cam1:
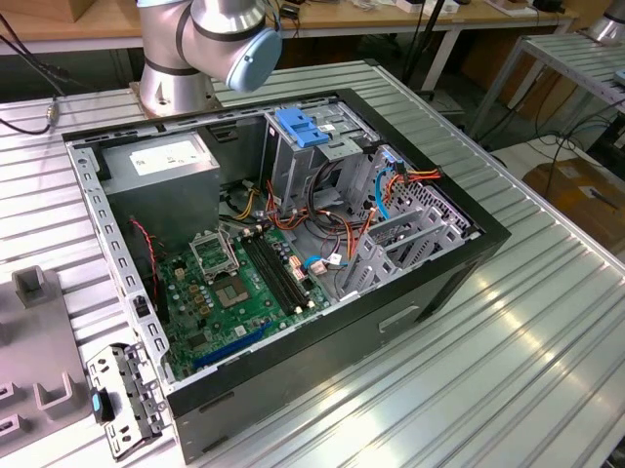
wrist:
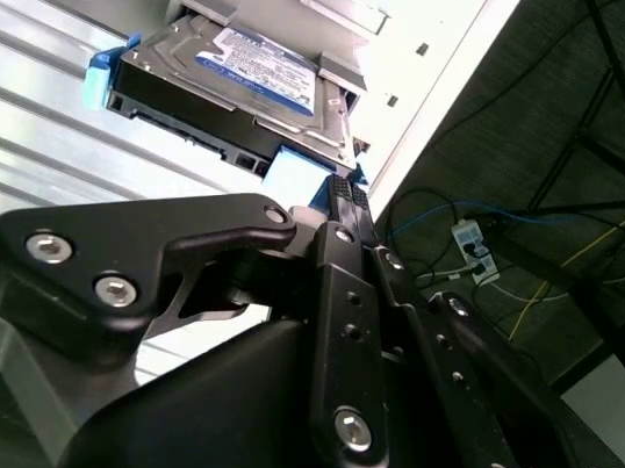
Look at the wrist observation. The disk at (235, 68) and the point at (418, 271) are 127.1 cm apart.
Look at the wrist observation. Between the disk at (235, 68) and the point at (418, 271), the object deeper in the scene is the point at (418, 271).
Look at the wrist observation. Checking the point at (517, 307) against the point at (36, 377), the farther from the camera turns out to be the point at (517, 307).
